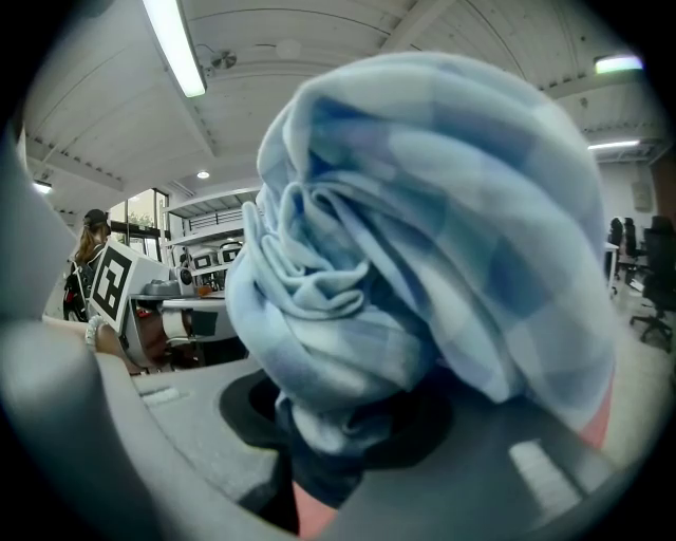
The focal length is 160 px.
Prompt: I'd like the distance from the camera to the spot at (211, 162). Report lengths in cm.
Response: 191.6 cm

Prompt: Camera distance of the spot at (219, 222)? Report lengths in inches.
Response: 86.4 in

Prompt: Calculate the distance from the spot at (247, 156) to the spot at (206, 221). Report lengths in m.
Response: 1.280 m

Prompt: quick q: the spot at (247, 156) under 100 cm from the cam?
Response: no

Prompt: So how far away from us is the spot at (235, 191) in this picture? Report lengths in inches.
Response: 67.3 in

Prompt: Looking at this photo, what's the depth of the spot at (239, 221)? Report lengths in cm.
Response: 229.6 cm

